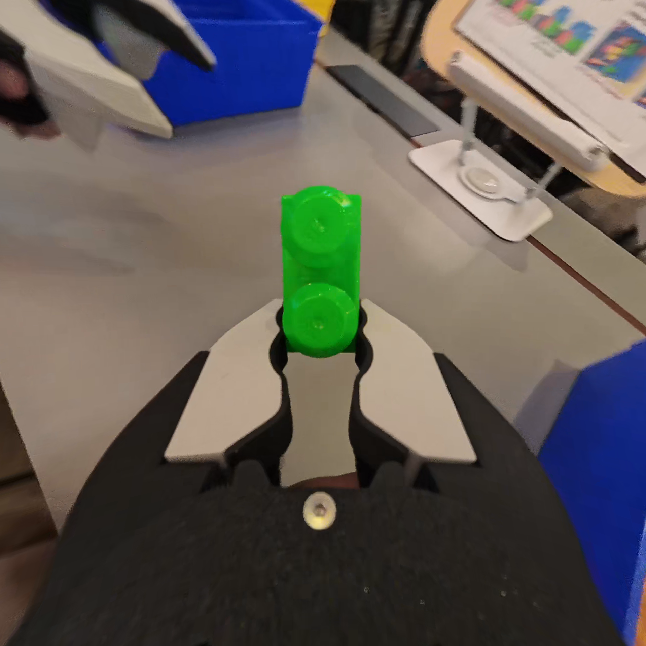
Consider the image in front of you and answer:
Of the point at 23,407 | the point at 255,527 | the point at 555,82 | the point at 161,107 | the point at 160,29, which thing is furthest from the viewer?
the point at 161,107

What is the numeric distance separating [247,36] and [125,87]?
29.6 centimetres

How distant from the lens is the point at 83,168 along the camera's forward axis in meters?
0.290

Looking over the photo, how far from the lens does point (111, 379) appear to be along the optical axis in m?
0.200

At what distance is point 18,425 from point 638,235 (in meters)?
2.620

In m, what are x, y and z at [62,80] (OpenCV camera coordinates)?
(-0.120, -0.111, 0.125)

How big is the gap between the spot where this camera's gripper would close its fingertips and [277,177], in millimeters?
284

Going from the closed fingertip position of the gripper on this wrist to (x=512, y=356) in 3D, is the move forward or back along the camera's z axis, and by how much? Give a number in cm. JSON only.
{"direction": "forward", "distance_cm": 15.0}

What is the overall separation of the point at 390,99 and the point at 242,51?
0.339 meters

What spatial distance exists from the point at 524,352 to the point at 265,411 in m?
0.329

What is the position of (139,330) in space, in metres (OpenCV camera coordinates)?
(-0.150, 0.006, 0.221)

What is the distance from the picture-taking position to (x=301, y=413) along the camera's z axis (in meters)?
0.217

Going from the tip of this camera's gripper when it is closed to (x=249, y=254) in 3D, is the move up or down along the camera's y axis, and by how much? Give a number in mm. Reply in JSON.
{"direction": "up", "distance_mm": 62}

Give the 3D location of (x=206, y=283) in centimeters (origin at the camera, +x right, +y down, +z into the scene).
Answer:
(-11.0, -3.7, 25.5)

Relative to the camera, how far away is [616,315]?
1.201 ft

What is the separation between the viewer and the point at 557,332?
32.6cm

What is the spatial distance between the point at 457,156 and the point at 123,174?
20.07 inches

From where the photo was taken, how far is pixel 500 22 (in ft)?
1.000

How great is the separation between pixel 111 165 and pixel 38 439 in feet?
0.932

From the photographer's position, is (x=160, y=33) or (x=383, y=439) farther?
(x=160, y=33)

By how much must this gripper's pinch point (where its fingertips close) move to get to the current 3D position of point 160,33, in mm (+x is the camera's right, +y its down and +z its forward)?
(-96, -162, 17)

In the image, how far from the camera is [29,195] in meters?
0.259

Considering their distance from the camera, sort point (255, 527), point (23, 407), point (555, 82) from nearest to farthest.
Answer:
1. point (255, 527)
2. point (23, 407)
3. point (555, 82)

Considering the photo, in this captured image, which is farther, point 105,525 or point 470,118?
point 470,118

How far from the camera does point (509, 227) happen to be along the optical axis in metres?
0.408

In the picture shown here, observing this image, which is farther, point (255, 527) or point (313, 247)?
point (313, 247)

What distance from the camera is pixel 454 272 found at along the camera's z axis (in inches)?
13.33
